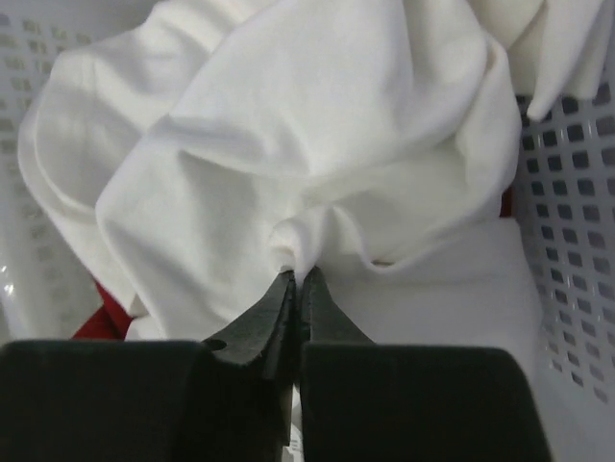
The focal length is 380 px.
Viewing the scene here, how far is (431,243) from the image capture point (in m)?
0.140

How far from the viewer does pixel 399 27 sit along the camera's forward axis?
0.410ft

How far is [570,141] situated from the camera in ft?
0.476

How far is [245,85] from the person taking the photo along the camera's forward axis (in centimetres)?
14.2

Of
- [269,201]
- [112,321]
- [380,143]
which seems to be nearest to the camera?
[380,143]

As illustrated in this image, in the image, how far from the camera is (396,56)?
0.410ft

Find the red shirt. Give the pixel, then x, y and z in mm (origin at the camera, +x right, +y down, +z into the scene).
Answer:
(108, 311), at (-102, 41, 185)

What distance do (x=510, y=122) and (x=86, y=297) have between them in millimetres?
206

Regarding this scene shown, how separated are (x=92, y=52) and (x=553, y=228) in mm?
232

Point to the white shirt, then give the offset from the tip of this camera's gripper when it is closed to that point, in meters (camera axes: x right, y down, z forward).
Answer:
(317, 144), offset (0.006, -0.049, -0.013)

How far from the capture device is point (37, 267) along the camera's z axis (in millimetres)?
175

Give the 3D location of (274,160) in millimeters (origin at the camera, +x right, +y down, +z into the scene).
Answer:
(-15, -26, 141)

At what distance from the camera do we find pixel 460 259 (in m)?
0.144

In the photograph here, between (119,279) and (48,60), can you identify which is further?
(48,60)

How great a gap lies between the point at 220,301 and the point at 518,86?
14.8 centimetres

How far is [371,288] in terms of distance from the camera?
14.2 centimetres

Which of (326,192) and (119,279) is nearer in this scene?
(326,192)

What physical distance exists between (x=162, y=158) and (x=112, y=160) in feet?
0.155

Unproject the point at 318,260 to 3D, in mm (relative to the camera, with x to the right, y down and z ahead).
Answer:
(1, 11, 136)
